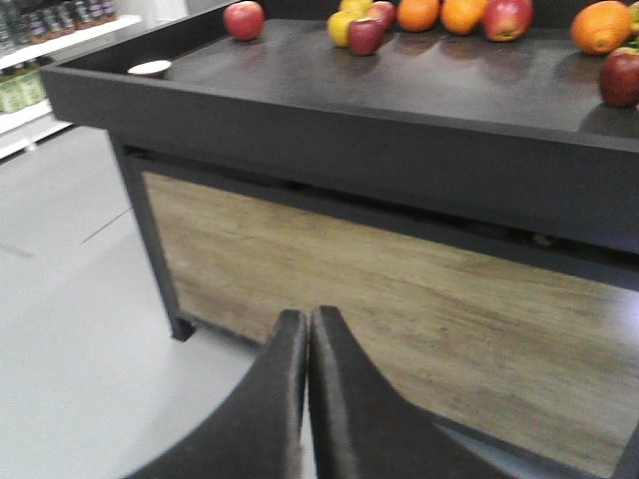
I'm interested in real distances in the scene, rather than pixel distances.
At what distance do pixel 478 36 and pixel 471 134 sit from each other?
65.1 centimetres

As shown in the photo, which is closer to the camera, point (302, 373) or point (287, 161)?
point (302, 373)

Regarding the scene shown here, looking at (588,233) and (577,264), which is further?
(577,264)

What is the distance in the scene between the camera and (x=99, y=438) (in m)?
1.134

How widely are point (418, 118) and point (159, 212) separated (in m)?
0.687

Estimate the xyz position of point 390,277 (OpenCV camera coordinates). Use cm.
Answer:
(14.2, 10.1, 83.5)

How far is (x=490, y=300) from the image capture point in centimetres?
75.3

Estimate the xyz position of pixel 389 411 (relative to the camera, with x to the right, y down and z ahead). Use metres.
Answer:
(0.014, 0.032, 0.082)

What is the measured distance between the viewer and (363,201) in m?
0.801

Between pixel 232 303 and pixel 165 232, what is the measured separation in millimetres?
224

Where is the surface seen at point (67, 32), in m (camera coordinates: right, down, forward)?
(-1.317, -1.024, 2.741)

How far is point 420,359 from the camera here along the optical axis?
2.965 feet

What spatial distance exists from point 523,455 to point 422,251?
35.2cm

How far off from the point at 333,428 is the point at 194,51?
1221mm

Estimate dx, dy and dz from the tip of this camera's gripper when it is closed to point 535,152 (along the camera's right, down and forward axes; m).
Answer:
(0.245, -0.101, 0.412)

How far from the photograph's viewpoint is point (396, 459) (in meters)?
0.067

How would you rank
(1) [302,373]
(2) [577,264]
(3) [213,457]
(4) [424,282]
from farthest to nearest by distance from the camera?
(4) [424,282] > (2) [577,264] > (1) [302,373] > (3) [213,457]

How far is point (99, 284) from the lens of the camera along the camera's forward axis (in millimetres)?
1593

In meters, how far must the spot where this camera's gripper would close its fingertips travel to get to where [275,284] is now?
0.904

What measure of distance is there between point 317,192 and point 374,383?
0.748 meters

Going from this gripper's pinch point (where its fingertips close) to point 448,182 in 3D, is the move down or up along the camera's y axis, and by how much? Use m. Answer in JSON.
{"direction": "up", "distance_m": 0.075}

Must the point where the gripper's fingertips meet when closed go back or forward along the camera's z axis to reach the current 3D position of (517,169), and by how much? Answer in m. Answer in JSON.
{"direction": "forward", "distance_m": 0.432}

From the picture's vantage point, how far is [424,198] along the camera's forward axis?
683mm

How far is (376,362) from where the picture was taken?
973mm

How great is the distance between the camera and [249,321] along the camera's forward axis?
3.742 feet

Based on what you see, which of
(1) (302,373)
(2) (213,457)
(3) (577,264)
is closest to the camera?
(2) (213,457)
